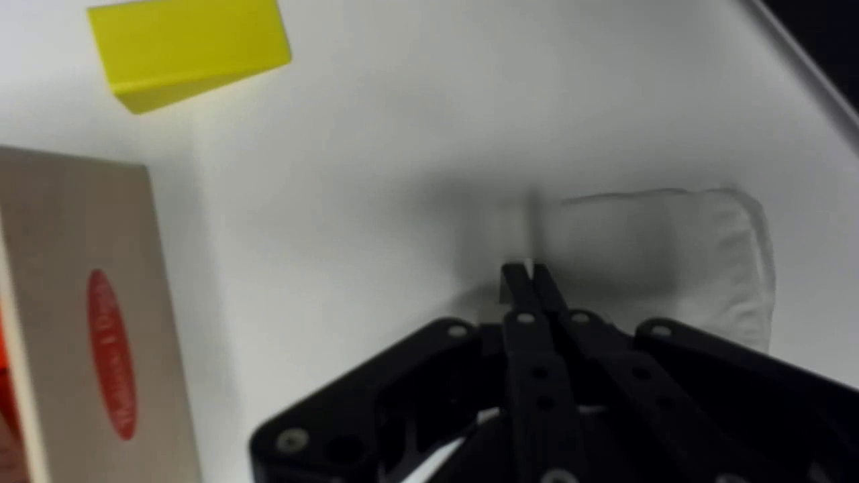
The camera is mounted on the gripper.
Operator: The red oval label at [109, 339] — how long is it? Tell me briefly.
Robot: I'd guess 2.1 in.
Operator: Any idea how far the red oval label at [109, 339] is from the yellow block at [180, 45]? Tell me briefly.
Robot: About 3.9 in.
